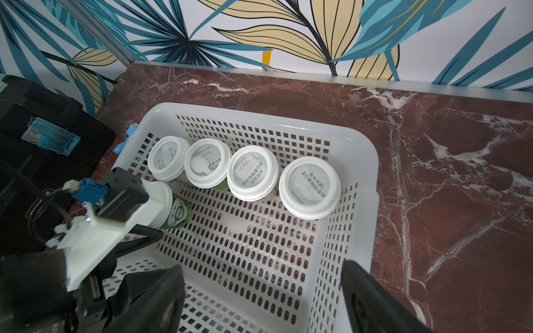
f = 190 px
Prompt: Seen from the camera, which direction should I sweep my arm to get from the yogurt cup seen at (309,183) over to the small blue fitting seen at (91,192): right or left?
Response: Left

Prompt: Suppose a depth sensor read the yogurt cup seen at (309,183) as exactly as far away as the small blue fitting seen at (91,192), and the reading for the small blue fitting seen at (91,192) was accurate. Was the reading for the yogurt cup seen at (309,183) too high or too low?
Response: Too low

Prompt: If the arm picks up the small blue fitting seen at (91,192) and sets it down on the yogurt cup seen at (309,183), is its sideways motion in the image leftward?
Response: No

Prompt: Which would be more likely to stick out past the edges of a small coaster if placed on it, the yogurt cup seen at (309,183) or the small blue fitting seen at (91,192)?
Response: The yogurt cup

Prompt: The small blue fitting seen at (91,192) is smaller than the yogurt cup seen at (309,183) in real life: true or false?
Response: True

